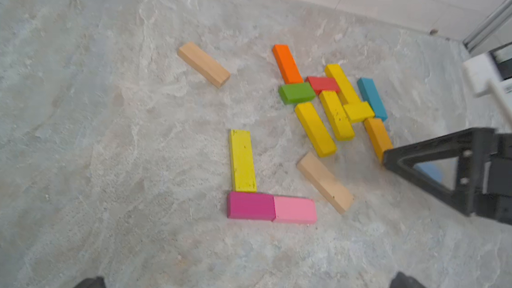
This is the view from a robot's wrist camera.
Depth to the long plain-wood bar at [325, 182], please.
42.4 centimetres.
How far left or right of the fingertips is the long plain-wood bar at [325, 182]?
Right: 10.5 centimetres.
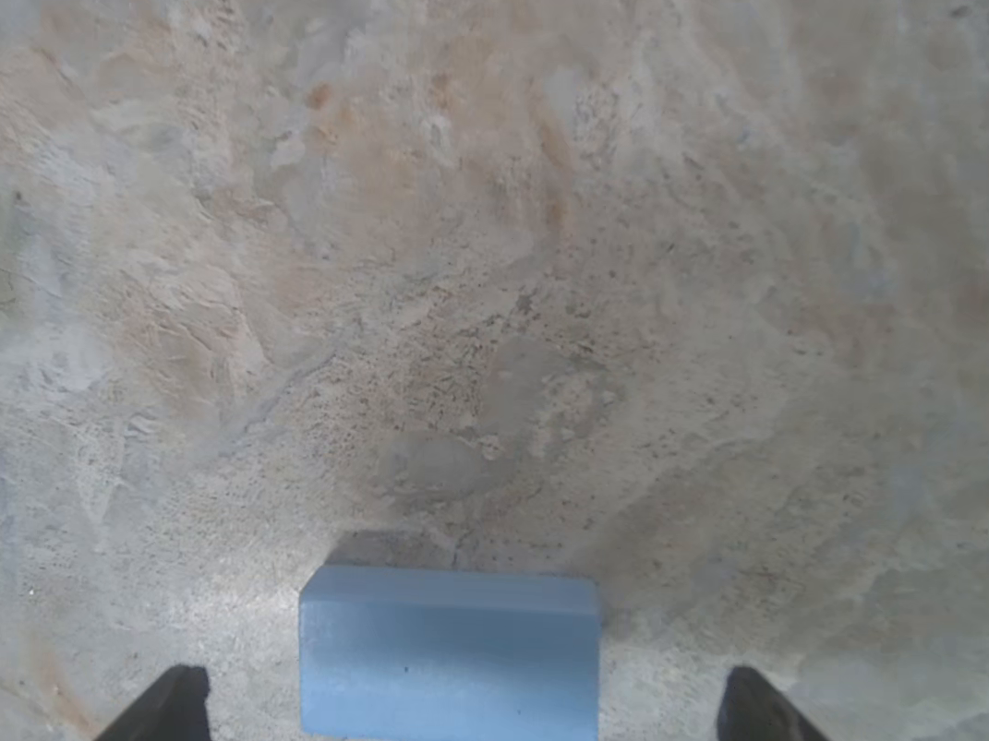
Depth to the light blue block at [452, 660], please.
12.0 centimetres.
